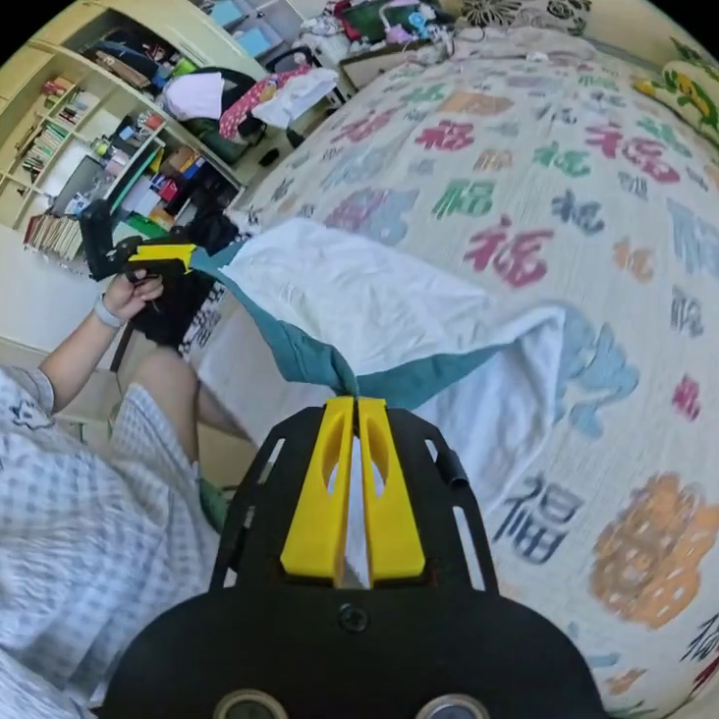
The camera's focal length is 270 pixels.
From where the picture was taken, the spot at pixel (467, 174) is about 40 centimetres away.
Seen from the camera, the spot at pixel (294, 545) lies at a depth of 6 centimetres.
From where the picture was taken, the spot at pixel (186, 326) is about 55 centimetres away.
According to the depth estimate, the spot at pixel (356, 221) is 46 centimetres from the camera.
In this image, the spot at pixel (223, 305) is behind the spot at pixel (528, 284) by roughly 27 centimetres.
